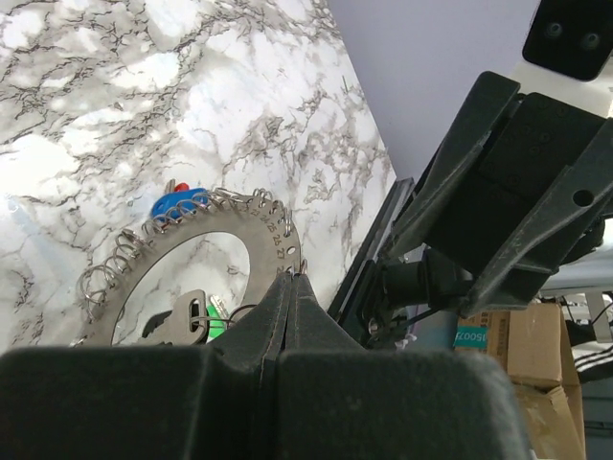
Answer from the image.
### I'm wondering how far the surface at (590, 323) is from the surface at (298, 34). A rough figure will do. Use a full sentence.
The distance from the surface at (298, 34) to the surface at (590, 323) is 83 centimetres.

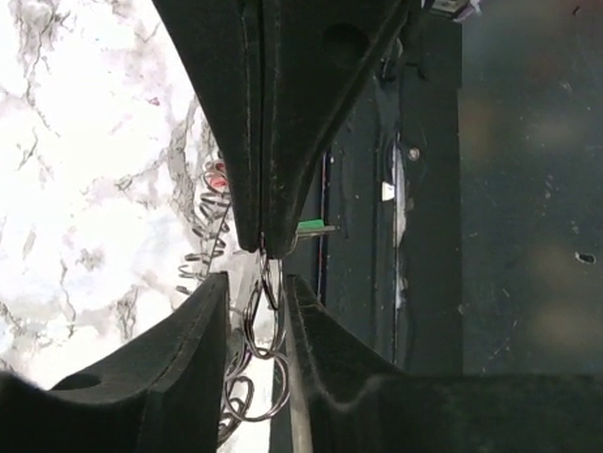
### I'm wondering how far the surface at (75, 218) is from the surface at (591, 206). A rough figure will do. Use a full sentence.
The distance from the surface at (591, 206) to the surface at (75, 218) is 47 centimetres.

